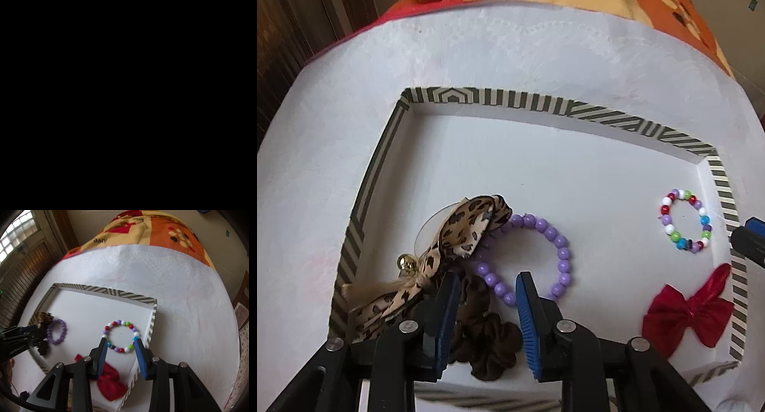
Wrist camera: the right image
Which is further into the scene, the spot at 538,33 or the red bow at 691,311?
Looks like the spot at 538,33.

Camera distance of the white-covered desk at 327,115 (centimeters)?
Roughly 20.6 cm from the viewpoint.

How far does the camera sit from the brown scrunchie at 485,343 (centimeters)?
Its depth is about 13.1 cm.

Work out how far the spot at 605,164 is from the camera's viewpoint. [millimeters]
Maybe 213 mm.

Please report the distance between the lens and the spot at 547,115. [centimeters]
21.2 cm from the camera.

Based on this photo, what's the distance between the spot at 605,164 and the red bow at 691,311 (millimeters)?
About 148 mm apart.

